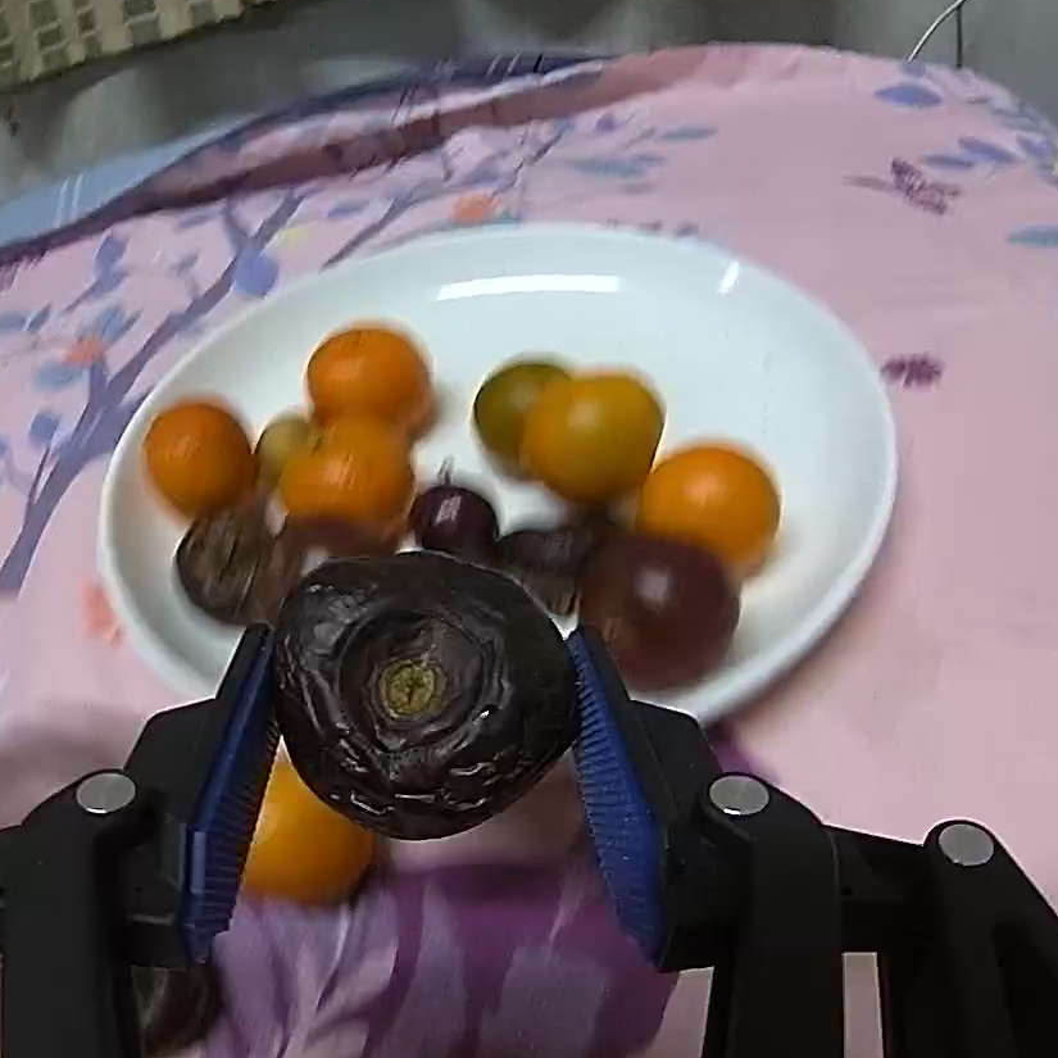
Which side of the photo is the white plate near [744, 362] not on, right or left?
left
Is there more horizontal room between the white plate near [744, 362] and the right edge of the photo than between it and the left edge?
no
